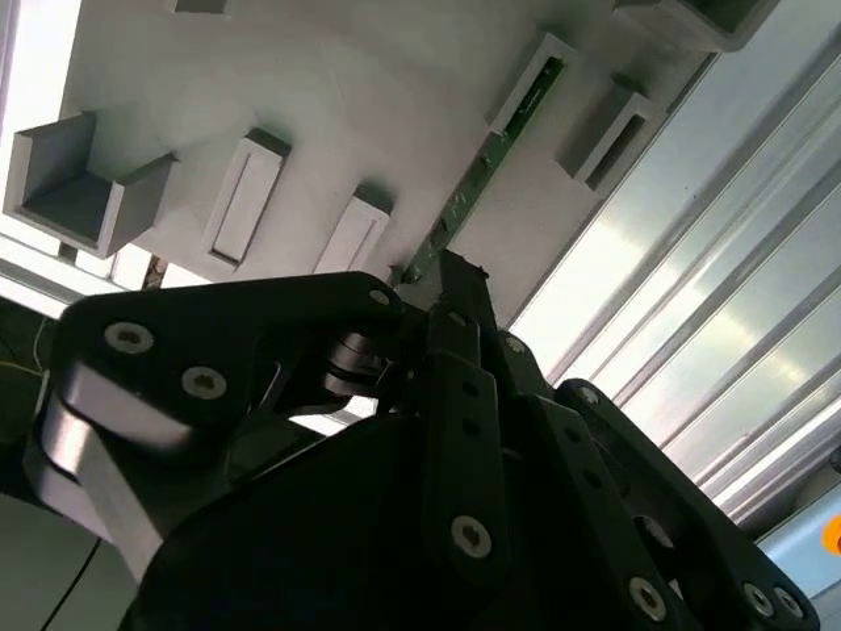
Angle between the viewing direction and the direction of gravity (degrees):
29 deg
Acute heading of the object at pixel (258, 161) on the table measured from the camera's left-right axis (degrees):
60 deg
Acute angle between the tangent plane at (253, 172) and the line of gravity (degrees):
83 deg
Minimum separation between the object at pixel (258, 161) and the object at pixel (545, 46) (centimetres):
7.7 centimeters
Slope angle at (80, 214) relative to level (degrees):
81 deg
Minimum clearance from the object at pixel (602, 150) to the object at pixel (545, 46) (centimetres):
2.3 centimeters
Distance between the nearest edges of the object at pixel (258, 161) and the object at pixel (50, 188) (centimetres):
2.0 centimeters
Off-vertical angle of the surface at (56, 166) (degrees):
3 deg
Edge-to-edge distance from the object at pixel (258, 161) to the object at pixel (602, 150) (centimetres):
10.4 centimeters
